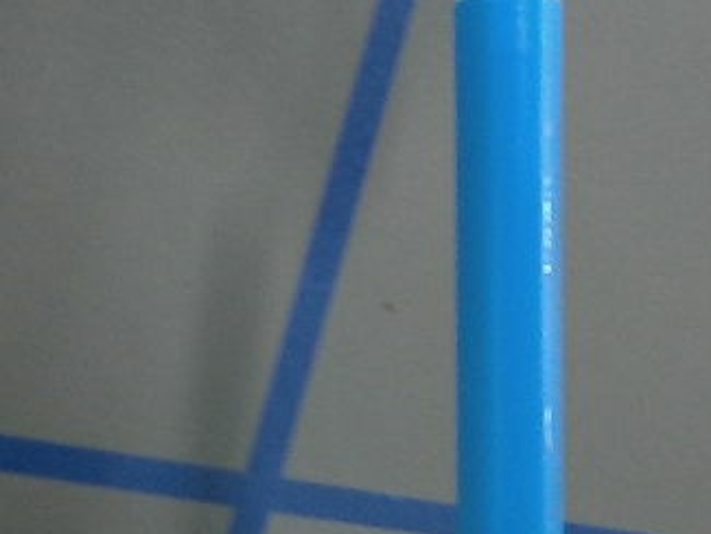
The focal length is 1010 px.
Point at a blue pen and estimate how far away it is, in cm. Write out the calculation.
Pixel: (510, 5)
Edge pixels: (459, 325), (562, 324)
Size in the image = sqrt((562 - 459)^2 + (325 - 324)^2) = 103 px
True size ≈ 1.4 cm
Distance from the camera = focal length * true size / size in the image = 1010 * 1.4 / 103 = 13.7 cm
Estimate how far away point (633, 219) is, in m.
0.287
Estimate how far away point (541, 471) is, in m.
0.132
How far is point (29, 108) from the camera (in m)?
0.252
